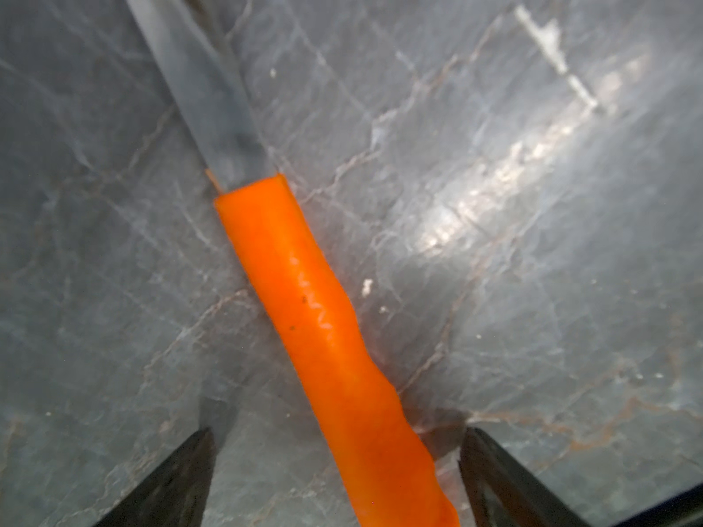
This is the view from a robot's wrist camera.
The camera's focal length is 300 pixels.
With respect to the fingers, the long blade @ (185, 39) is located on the left.
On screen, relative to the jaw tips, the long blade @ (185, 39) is higher.
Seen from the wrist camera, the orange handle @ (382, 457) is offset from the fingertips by 1 cm to the right.
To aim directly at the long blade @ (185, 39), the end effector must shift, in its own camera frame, up.
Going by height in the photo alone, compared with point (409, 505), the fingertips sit higher.
